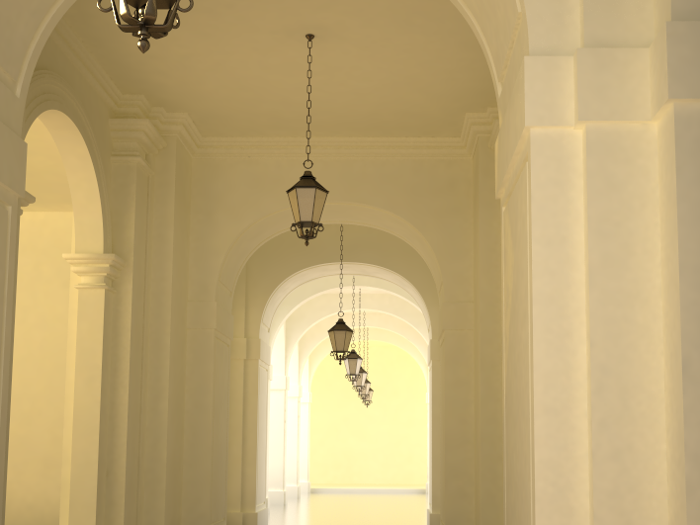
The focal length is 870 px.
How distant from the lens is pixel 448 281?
1357 cm

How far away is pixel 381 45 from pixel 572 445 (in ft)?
23.7

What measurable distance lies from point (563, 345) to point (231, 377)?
537 inches

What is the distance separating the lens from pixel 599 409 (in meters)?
4.65

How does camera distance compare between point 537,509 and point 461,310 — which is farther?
point 461,310

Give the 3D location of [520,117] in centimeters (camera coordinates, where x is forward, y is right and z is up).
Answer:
(528, 102, 86)

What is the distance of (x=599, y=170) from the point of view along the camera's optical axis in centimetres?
494

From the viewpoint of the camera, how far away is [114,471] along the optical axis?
1145 centimetres

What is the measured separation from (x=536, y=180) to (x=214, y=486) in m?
9.76

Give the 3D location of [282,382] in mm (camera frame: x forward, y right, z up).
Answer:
(26848, -2109, -3734)

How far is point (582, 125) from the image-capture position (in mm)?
5033

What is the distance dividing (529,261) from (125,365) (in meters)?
7.97

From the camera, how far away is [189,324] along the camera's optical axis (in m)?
13.6

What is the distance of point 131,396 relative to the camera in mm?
11773

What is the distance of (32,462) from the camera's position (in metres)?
17.8

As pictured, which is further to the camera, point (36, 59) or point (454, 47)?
point (454, 47)

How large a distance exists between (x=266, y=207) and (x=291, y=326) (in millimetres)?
13616

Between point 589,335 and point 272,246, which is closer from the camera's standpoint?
point 589,335

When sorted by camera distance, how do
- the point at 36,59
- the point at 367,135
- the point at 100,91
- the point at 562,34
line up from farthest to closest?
the point at 367,135, the point at 100,91, the point at 36,59, the point at 562,34

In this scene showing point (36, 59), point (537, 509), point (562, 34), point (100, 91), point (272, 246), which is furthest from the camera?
point (272, 246)

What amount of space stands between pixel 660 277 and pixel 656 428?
845 millimetres

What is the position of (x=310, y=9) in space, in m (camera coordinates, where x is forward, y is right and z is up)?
(10.07, -0.43, 2.80)

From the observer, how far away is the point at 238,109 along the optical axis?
12922 millimetres
